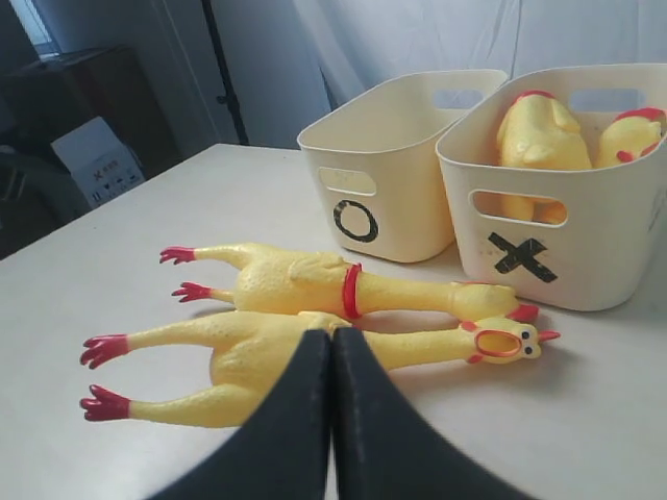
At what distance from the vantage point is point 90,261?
0.790m

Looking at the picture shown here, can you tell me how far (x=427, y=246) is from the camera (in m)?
0.552

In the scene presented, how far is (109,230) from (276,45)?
54.3 cm

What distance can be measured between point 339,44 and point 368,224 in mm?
570

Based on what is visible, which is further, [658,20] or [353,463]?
[658,20]

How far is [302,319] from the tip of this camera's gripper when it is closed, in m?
0.309

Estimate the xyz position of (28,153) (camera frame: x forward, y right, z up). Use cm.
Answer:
(172.7, -101.0, 24.7)

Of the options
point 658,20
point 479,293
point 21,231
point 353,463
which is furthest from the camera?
point 21,231

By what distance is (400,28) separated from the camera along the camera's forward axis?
0.882m

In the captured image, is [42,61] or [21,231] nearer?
[21,231]

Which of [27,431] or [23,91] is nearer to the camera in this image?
[27,431]

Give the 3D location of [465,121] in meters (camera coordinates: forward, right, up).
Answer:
(0.506, 0.131, 0.105)

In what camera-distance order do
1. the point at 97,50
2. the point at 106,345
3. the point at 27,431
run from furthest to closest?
the point at 97,50, the point at 27,431, the point at 106,345

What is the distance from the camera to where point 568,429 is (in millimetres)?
360

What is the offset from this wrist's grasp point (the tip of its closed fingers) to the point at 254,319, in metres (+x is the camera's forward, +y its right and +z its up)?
(0.305, -0.063, -0.044)

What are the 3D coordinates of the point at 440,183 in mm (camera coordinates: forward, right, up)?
(512, 108, 44)

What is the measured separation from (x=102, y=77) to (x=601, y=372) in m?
1.992

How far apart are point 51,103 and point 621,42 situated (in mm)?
1843

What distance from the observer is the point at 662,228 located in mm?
496

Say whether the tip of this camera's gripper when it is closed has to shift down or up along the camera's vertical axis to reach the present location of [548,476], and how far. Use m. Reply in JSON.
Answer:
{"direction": "down", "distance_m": 0.129}

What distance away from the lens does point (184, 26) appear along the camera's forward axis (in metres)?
1.535

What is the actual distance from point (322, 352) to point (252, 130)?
4.308 ft

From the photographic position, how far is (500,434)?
1.209 feet

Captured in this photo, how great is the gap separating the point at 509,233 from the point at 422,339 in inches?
4.73

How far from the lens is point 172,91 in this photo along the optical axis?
71.92 inches

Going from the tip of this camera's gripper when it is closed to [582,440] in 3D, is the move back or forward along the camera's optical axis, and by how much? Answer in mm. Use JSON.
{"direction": "forward", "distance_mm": 231}

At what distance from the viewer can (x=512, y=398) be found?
392 mm
